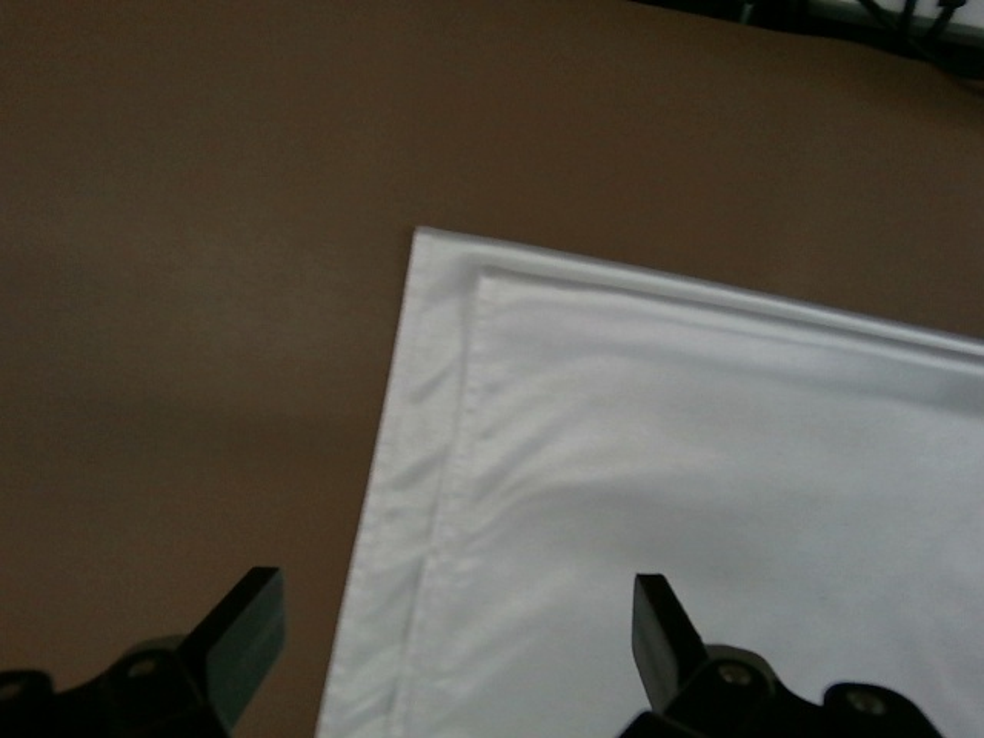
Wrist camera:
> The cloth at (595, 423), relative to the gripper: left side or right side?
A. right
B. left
A.
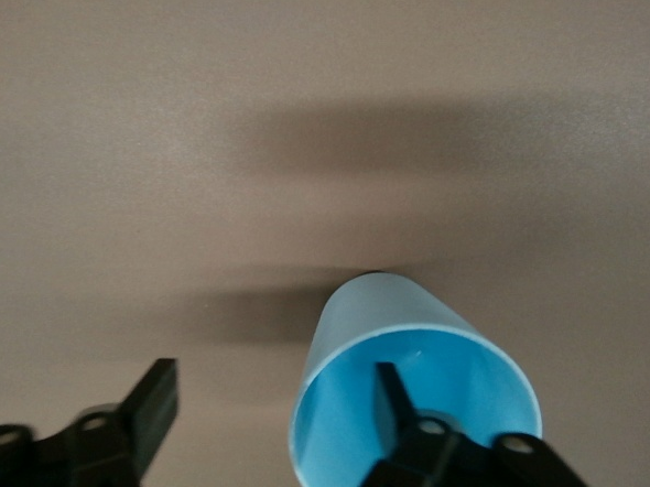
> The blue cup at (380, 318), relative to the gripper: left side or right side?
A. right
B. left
A.
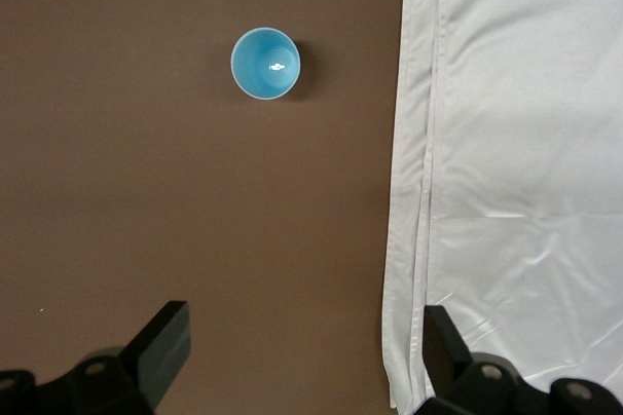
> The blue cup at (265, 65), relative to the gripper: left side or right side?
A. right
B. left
B.
